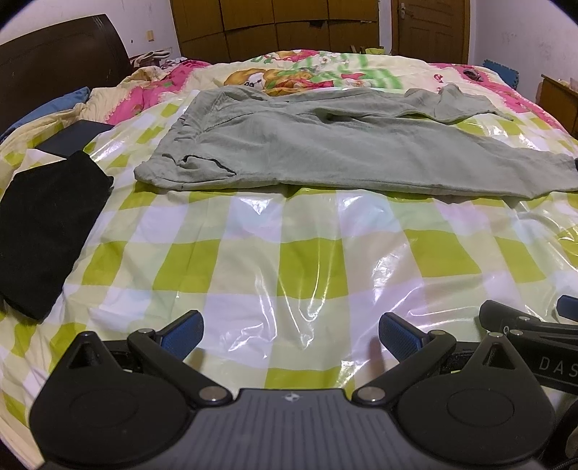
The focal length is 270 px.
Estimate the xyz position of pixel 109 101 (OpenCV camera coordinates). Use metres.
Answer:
(-0.606, -0.496, 0.640)

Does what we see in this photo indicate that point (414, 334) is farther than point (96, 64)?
No

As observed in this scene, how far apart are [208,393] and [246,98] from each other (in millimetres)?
582

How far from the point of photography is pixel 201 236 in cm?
24.6

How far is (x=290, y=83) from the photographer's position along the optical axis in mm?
596

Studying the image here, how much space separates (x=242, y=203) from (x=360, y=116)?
26.1cm

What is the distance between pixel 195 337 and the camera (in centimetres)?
12.9

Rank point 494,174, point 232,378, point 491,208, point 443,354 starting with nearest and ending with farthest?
point 443,354 < point 232,378 < point 491,208 < point 494,174

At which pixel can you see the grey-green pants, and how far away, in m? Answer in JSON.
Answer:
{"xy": [325, 152], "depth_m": 0.297}

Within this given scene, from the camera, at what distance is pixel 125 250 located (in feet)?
0.802

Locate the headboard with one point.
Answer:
(54, 68)

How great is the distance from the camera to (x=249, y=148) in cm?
33.5

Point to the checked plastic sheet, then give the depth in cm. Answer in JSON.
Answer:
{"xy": [310, 260], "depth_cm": 21.5}

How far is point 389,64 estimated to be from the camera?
0.773 meters

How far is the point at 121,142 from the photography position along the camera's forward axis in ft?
1.424

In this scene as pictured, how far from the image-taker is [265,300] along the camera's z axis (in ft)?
0.645

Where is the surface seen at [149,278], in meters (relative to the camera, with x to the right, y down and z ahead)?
(-0.129, 0.025, 0.220)

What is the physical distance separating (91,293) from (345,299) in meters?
0.240

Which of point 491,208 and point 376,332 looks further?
point 491,208

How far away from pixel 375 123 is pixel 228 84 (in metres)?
0.516

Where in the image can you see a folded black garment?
(47, 224)
